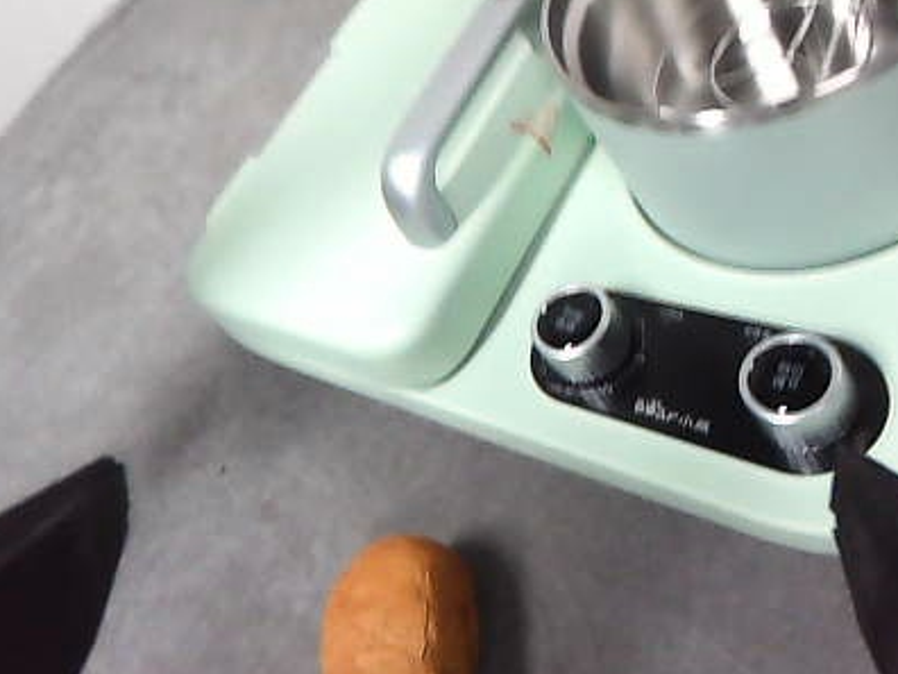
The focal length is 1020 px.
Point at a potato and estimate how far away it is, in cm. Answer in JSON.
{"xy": [402, 632], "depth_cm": 37.2}
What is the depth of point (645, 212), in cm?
40.5
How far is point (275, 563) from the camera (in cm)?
47.7
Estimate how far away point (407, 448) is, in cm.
48.0
